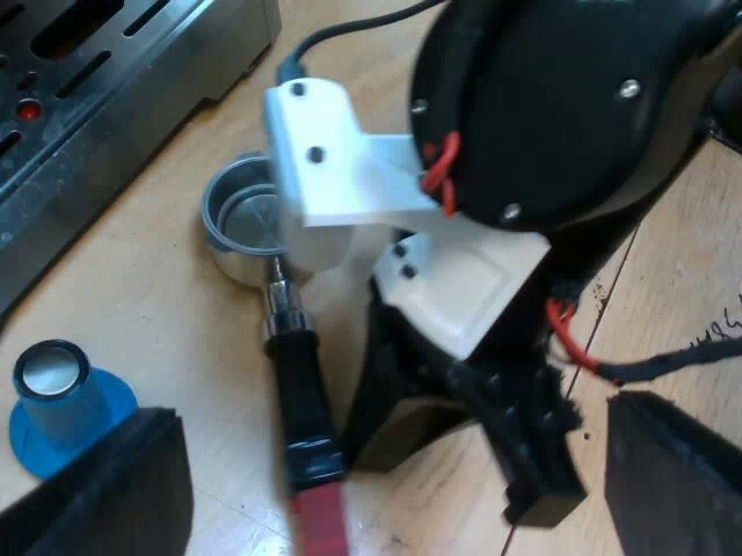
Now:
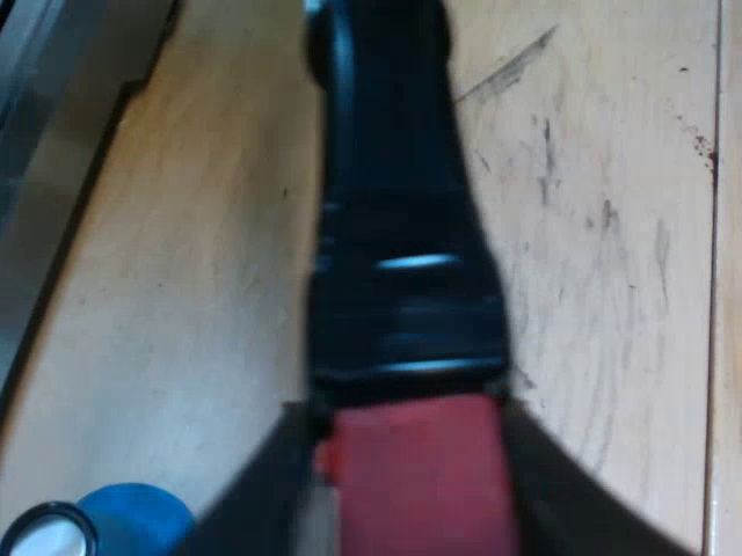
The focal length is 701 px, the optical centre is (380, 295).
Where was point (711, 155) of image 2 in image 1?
[602, 300]
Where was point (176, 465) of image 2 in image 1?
[140, 373]
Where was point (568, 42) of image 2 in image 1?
hidden
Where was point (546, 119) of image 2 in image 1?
hidden
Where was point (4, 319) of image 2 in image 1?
[62, 223]
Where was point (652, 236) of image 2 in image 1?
hidden
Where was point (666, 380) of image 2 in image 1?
hidden
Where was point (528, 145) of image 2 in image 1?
hidden
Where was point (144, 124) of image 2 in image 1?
[205, 130]
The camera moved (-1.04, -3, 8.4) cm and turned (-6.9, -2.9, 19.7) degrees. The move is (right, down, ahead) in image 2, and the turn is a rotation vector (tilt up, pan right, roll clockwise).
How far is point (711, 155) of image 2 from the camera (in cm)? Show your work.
Match in image 1: (602, 300)
Lens distortion: small
Corrected for the turn = (602, 300) rotated by (6.9, 2.9, -19.7) degrees = (618, 132)
Shift in x = 618 - 711 = -93 px
Pixels from centre = 618 - 380 = 238 px
Depth = (focal length · move right - pixels from centre · move ahead) / shift = (701 · (-1.04) - 238 · 8.4) / (-93) = (-729.04 - 1999.2) / (-93) = -2728.24 / (-93) = 29.3 cm
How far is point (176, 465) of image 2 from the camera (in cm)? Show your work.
Match in image 1: (140, 373)
Lens distortion: small
Corrected for the turn = (140, 373) rotated by (6.9, 2.9, -19.7) degrees = (206, 358)
Shift in y = 358 - 465 = -107 px
Pixels from centre = 358 - 295 = 63 px
Depth = (focal length · move down - pixels from centre · move ahead) / shift = (701 · (-3) - 63 · 8.4) / (-107) = (-2103 - 529.2) / (-107) = -2632.2 / (-107) = 24.6 cm
